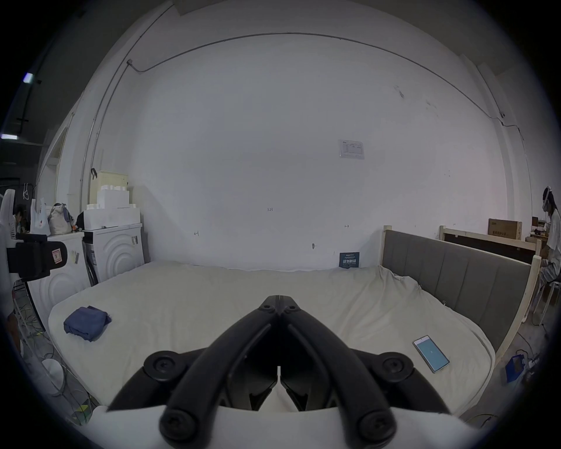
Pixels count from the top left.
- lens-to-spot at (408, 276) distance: 75 cm
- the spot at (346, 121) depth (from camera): 119 cm
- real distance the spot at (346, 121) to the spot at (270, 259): 136 cm
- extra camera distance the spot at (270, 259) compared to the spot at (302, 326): 123 cm
